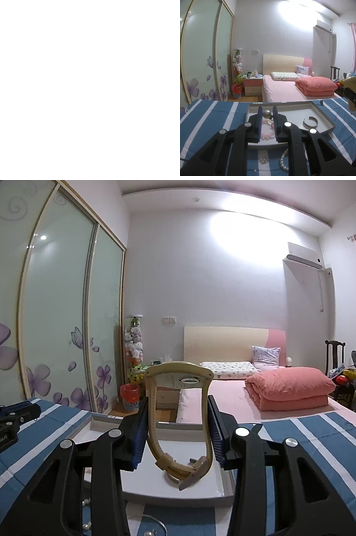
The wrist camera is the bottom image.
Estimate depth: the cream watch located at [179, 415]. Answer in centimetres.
111.2 centimetres
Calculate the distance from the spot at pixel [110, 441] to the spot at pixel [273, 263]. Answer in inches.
113.2 inches
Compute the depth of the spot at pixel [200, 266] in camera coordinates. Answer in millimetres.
2121 millimetres
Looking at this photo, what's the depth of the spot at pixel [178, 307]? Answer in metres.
2.226 metres
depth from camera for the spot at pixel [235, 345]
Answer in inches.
84.8 inches
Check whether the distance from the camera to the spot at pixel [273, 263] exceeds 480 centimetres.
Nope
